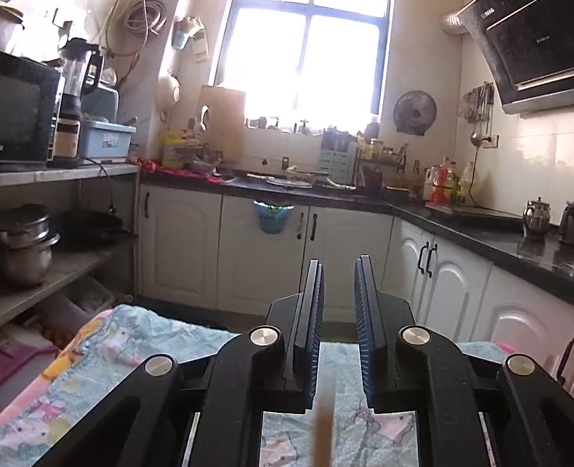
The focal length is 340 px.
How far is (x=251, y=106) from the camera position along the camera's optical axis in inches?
80.87

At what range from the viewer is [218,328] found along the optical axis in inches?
63.49

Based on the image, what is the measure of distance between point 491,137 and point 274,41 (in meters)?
1.50

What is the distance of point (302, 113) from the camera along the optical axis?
2.07 meters

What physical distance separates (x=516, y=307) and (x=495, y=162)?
47.02 inches

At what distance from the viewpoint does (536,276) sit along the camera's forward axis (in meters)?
0.58

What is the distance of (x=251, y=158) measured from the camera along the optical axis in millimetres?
2055

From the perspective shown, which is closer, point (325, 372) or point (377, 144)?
point (325, 372)

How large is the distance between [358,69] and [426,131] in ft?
2.01

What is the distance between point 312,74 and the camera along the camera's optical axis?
203.5 cm

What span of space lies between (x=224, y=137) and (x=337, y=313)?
1194 millimetres

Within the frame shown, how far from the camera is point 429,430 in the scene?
5.4cm

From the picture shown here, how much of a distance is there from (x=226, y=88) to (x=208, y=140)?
35.6 centimetres

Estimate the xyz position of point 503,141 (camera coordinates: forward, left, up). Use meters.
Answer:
(1.468, -1.123, 0.459)

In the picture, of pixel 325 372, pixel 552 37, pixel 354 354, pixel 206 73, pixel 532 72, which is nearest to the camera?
pixel 325 372

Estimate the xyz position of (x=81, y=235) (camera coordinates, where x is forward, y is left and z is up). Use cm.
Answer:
(129.9, 90.2, -3.4)

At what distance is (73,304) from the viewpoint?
1.05m

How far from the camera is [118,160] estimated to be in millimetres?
1378

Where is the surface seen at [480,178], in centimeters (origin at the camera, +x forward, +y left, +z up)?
(168.8, -109.0, 29.1)

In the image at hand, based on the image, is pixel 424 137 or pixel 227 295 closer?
pixel 227 295

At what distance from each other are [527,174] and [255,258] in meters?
1.35

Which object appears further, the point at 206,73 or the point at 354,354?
the point at 206,73

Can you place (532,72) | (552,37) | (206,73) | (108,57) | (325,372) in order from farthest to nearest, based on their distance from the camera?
1. (206,73)
2. (108,57)
3. (532,72)
4. (552,37)
5. (325,372)
